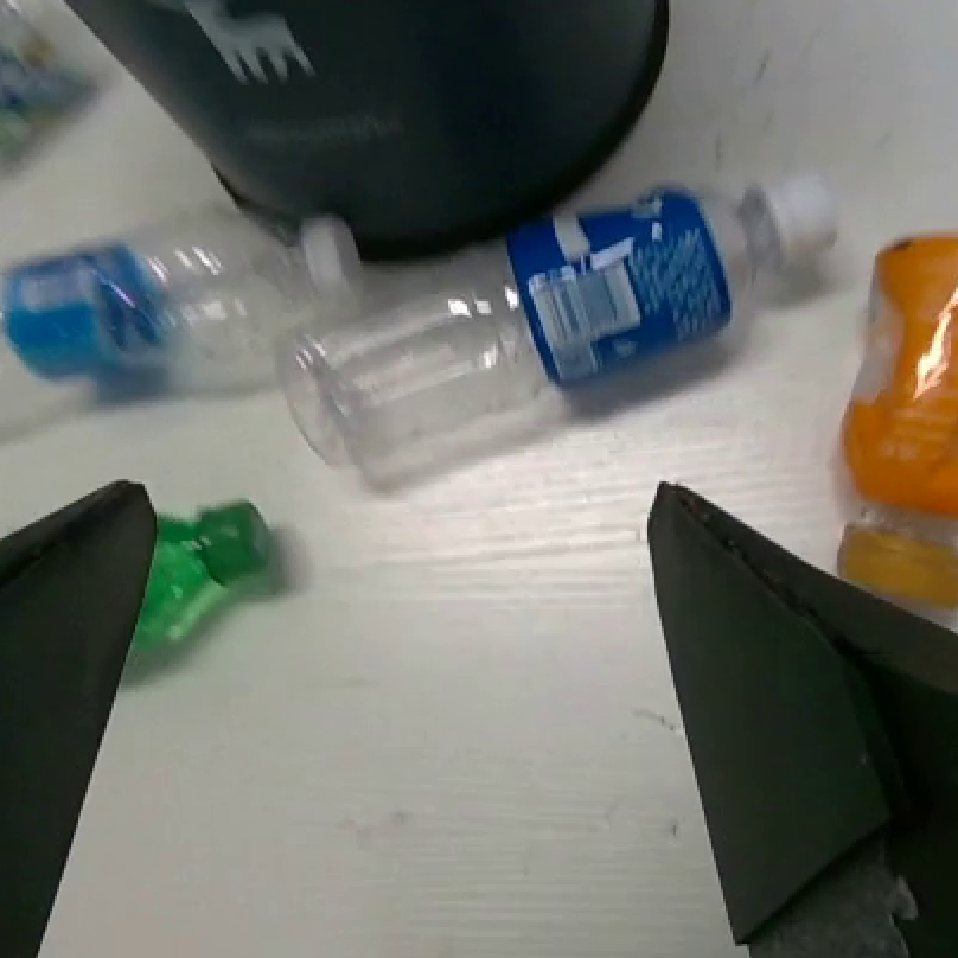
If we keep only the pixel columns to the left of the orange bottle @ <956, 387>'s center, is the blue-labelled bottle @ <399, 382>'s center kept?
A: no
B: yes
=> B
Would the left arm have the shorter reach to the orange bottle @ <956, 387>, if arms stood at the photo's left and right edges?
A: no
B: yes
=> A
